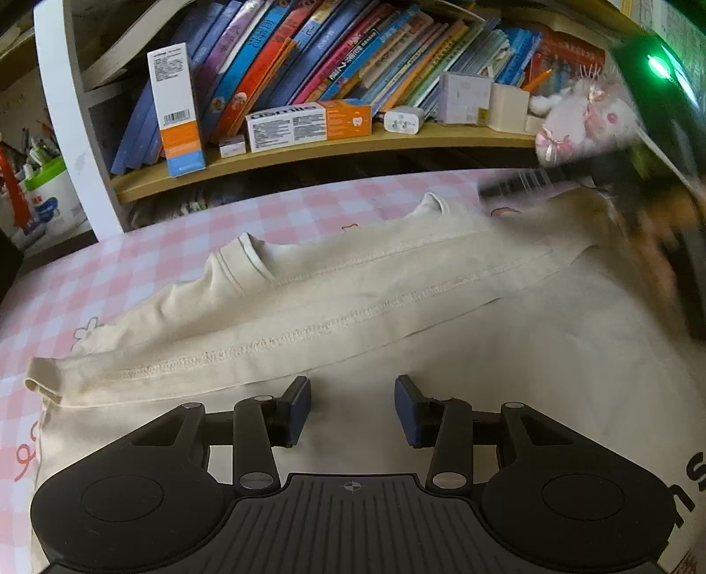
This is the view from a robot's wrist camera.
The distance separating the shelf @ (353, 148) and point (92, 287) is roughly 0.32 metres.
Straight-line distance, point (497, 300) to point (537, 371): 0.06 metres.
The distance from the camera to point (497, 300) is 0.21 metres.
